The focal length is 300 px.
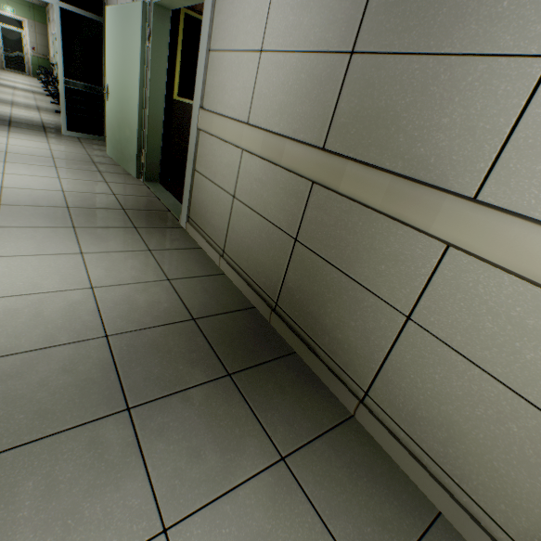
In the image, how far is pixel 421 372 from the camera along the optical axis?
4.15 ft

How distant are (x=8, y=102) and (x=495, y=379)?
10.8m

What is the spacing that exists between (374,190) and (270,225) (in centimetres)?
86

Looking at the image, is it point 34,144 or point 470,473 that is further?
point 34,144

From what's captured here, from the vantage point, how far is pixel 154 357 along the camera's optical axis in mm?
1599

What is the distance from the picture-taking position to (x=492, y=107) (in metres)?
0.99

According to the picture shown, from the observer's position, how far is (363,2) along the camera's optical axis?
4.40ft

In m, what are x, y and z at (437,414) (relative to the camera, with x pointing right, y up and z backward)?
(0.70, -0.60, -1.23)

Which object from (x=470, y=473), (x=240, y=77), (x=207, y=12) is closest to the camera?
(x=470, y=473)

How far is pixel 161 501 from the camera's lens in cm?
105

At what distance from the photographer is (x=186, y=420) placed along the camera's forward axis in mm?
1329

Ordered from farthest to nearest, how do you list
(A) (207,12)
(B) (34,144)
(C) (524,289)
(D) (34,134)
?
(D) (34,134)
(B) (34,144)
(A) (207,12)
(C) (524,289)

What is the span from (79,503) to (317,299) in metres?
1.32

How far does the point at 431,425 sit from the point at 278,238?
1.30 metres

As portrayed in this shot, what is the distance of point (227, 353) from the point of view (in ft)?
5.75

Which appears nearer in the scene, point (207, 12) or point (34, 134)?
point (207, 12)

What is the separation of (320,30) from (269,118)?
21.4 inches

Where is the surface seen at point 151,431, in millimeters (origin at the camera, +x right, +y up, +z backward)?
(-496, -677, -1252)

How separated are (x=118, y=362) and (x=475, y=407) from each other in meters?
1.60

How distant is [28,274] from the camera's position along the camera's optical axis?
196 cm

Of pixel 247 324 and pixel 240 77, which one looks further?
pixel 240 77

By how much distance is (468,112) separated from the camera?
41.3 inches

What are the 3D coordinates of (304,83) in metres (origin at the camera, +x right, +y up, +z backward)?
(0.20, 1.05, -1.67)
